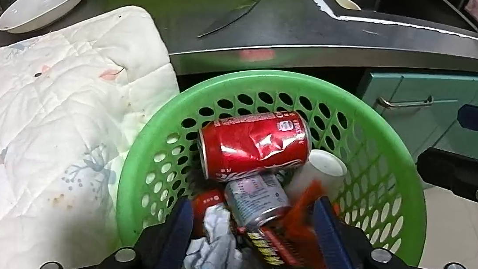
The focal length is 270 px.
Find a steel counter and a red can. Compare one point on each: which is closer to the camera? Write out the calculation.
Steel counter: at (295, 25), depth ≈ 30.9 cm
Red can: at (254, 145), depth ≈ 26.3 cm
Compare the depths: 26.3 < 30.9
Closer: red can
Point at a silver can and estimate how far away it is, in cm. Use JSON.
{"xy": [258, 201], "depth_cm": 28.1}
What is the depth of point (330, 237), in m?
0.09
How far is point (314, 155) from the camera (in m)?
0.31
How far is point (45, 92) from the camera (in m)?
0.20
